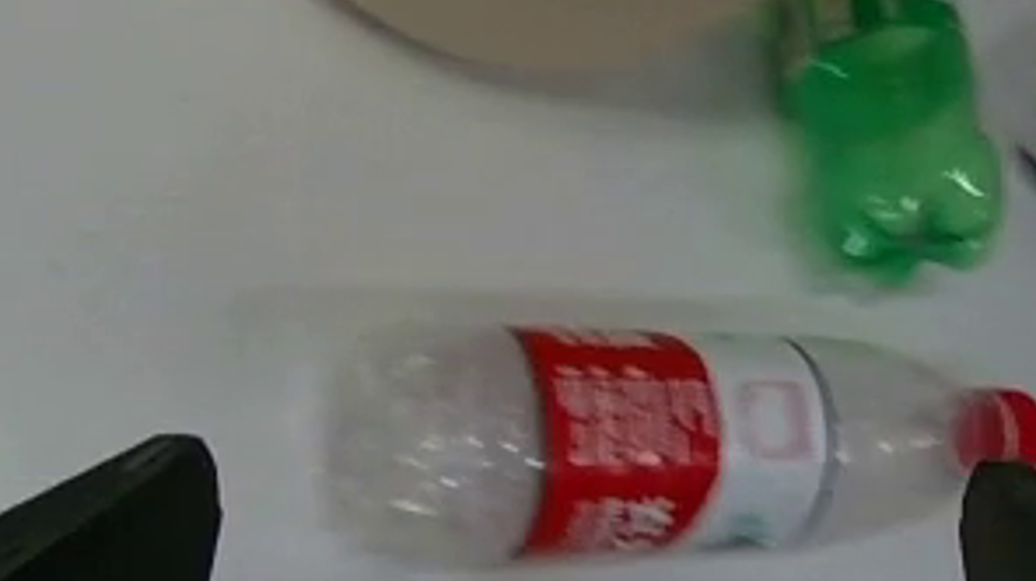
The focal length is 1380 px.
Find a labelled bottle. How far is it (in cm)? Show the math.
Position in the image: (491, 446)
Edges: (687, 337), (687, 547)
Span in pixels = 547 - 337 = 210 px
True span ≈ 5.6 cm
Distance = focal length * true span / span in pixels = 1380 * 5.6 / 210 = 36.8 cm
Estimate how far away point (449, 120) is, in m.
0.406
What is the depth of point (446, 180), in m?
0.401
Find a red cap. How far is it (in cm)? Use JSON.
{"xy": [999, 428], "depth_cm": 43.2}
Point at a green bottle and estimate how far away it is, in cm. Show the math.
Position in the image: (866, 36)
Edges: (795, 125), (973, 86)
Span in pixels = sqrt((973 - 795)^2 + (125 - 86)^2) = 182 px
True span ≈ 5.7 cm
Distance = focal length * true span / span in pixels = 1380 * 5.7 / 182 = 43.2 cm
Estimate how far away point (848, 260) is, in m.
0.438
